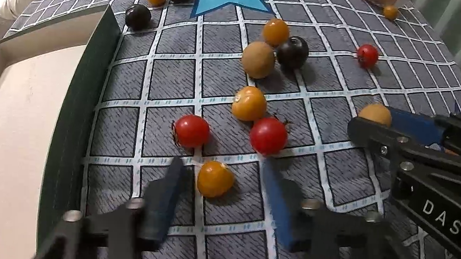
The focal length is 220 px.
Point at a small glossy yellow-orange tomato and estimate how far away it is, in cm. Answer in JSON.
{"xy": [215, 178], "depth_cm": 10.9}
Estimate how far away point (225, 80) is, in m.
0.16
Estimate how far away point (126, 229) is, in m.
0.06
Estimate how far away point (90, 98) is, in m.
0.14
